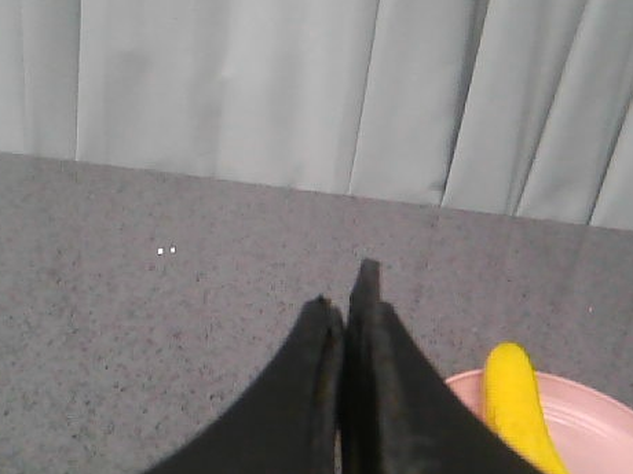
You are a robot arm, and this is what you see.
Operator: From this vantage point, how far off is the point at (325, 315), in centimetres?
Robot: ~11.1 cm
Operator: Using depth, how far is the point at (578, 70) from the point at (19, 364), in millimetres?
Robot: ~610 mm
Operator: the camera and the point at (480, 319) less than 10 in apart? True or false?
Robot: false
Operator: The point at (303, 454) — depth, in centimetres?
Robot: ~6.7 cm
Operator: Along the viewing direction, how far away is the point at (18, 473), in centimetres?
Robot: ~41.1 cm
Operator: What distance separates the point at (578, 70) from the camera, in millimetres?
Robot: ~724 mm
